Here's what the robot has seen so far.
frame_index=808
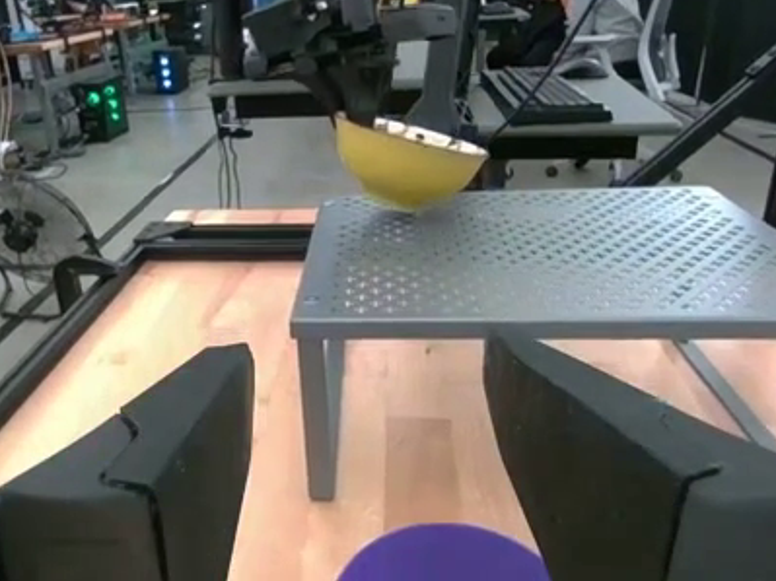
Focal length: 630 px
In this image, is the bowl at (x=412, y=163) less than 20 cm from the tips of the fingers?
No.

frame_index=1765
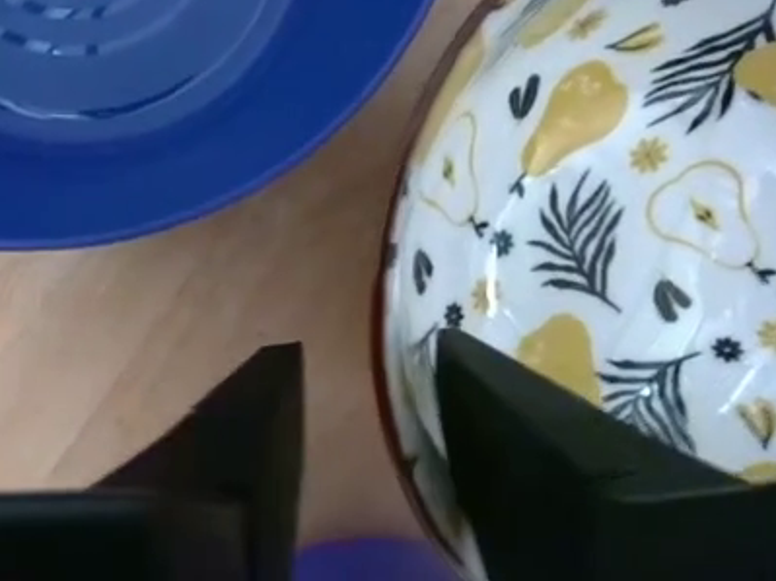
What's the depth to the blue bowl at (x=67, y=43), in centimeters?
11.9

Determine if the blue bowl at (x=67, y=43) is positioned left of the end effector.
Yes.

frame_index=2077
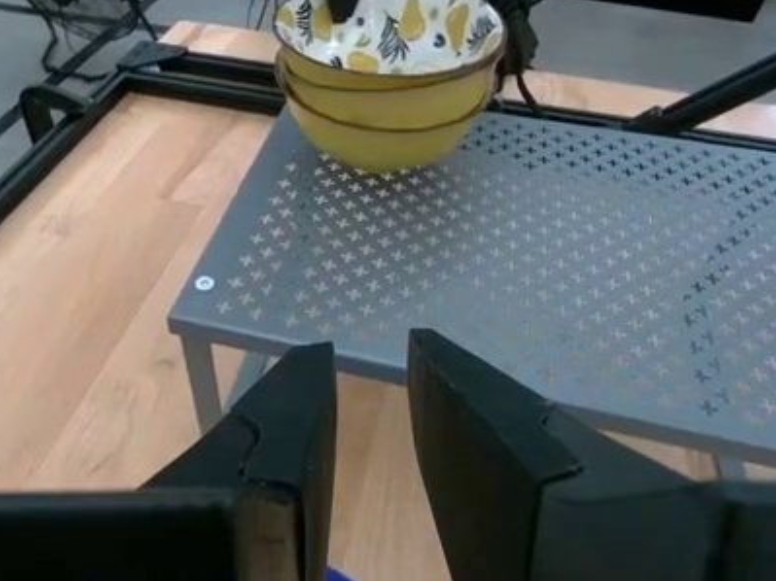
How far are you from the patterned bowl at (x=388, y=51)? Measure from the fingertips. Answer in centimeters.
30.3

